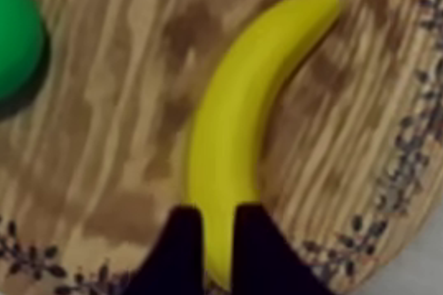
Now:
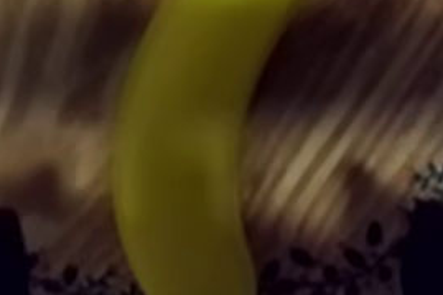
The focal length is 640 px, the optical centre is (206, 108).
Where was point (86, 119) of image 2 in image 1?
[160, 177]
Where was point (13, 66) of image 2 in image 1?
[109, 150]
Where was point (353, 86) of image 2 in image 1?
[326, 132]
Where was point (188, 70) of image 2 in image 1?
[222, 118]
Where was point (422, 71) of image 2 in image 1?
[369, 115]
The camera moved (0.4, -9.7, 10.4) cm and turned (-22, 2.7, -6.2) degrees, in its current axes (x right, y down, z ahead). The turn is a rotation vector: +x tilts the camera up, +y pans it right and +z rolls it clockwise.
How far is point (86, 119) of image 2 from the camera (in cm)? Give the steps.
Same point in image 1: (160, 177)
Lens distortion: small
Without the rotation = (160, 177) rotated by (22, -2.7, 6.2) degrees = (133, -81)
Parallax in y = -81 - 119 = -200 px
Pixels from centre = -81 - 108 = -189 px
Depth = (focal length * move down - pixels from centre * move ahead) / parallax = (640 * (-9.7) - (-189) * 10.4) / (-200) = (-6208 - (-1965.6)) / (-200) = -4242.4 / (-200) = 21.2 cm
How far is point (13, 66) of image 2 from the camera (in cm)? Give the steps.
Same point in image 1: (109, 150)
Lens distortion: too large to triangulate
Depth by eye ~ 21.3 cm
